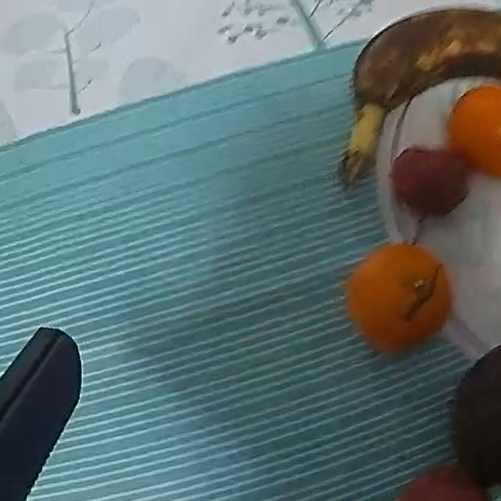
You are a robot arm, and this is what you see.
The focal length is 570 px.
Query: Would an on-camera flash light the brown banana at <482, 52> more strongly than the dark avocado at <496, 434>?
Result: no
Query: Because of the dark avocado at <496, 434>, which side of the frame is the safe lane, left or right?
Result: left
